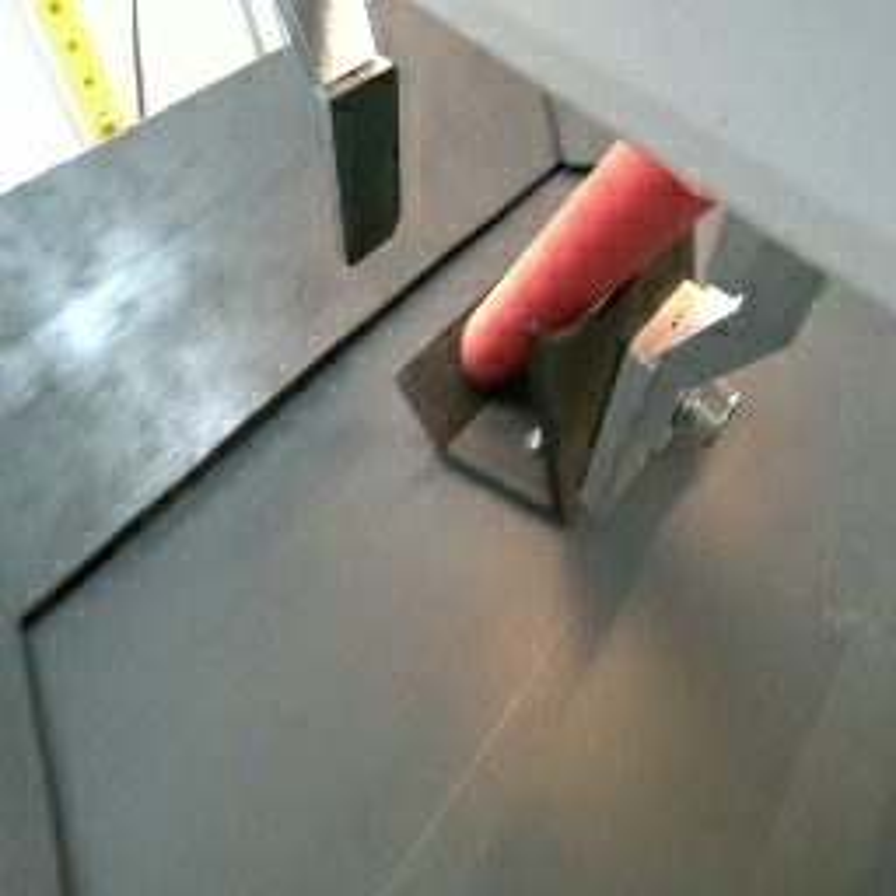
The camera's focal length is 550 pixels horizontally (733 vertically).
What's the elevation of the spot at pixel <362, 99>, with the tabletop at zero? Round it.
15 centimeters
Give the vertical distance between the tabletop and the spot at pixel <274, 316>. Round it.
4 centimeters
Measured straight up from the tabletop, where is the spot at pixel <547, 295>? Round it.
7 centimeters
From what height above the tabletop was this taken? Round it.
17 centimeters
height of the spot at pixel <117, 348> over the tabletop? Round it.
7 centimeters
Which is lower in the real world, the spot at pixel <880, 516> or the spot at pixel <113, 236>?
the spot at pixel <880, 516>
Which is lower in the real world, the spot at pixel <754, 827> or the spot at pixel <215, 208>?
the spot at pixel <754, 827>
